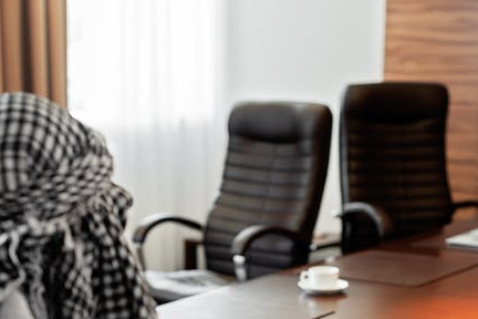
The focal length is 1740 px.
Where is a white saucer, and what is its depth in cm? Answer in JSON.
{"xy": [324, 291], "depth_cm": 481.9}
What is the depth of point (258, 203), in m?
6.648
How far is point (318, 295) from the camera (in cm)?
484.6
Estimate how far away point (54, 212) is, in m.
2.337
